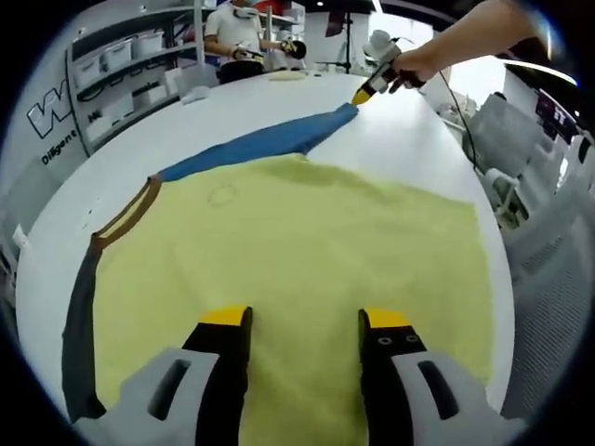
Depth comparison of the point at (152, 204) and the yellow garment at pixel (307, 242): the farther is the point at (152, 204).
The 3D distance between the yellow garment at pixel (307, 242) and the point at (284, 142) comes to 18.0 cm.
The point at (178, 110) sits 54.9 cm from the camera.
The z-distance from the camera to the point at (416, 190) is 20.4 cm.
